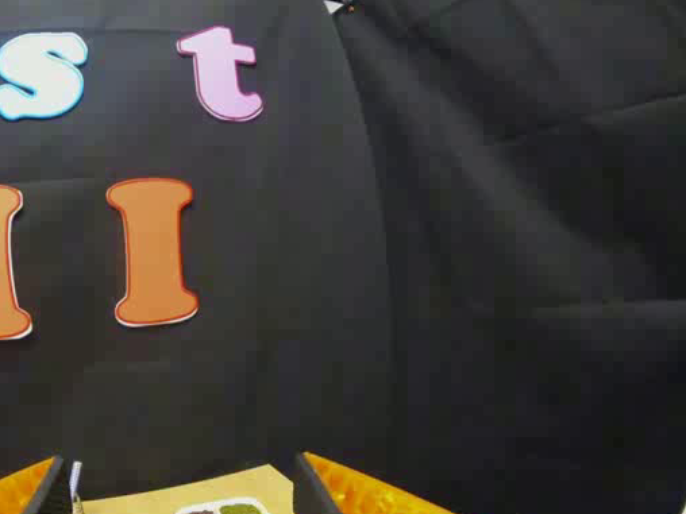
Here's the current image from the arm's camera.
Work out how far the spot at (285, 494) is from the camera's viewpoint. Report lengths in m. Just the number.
0.714
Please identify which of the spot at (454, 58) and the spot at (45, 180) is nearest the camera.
spot at (45, 180)
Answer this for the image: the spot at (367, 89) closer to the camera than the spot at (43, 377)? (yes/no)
no
